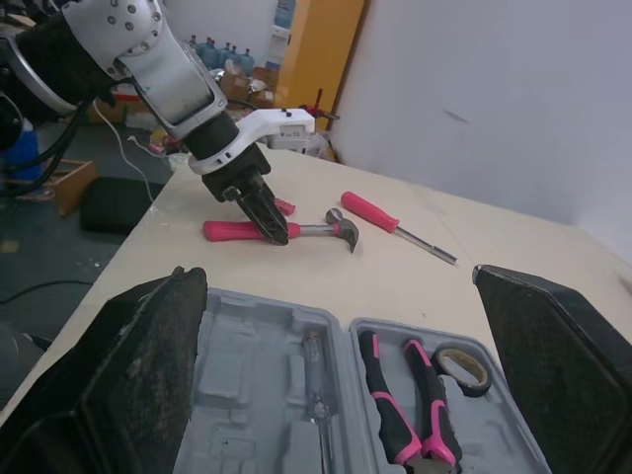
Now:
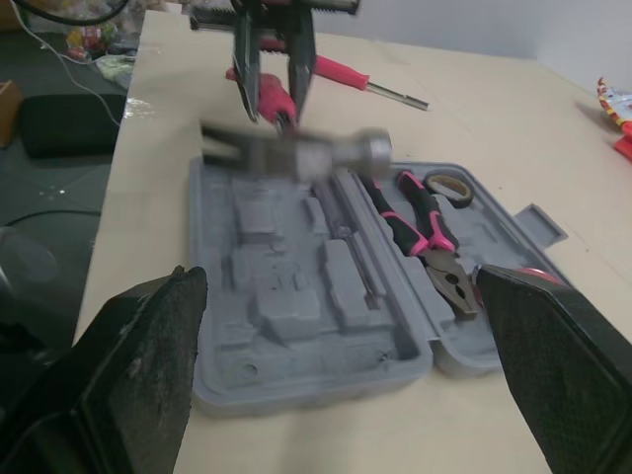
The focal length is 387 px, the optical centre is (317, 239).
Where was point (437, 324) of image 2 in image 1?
out of view
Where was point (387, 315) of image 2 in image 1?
out of view
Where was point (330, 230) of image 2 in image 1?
[307, 403]
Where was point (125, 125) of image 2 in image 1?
[136, 235]
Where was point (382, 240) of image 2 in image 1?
[364, 434]
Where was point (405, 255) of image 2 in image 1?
[389, 461]
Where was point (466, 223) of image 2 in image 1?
[477, 421]
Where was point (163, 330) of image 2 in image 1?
on the gripper
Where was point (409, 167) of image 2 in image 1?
[419, 334]
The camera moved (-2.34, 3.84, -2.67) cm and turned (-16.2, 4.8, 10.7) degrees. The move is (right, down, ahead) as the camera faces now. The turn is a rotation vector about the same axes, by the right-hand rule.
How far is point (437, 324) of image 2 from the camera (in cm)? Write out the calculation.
In image 1: out of view, so can't triangulate
Depth by eye: about 21.8 cm
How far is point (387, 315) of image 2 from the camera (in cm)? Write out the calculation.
In image 1: out of view, so can't triangulate
Depth by eye: about 22.1 cm
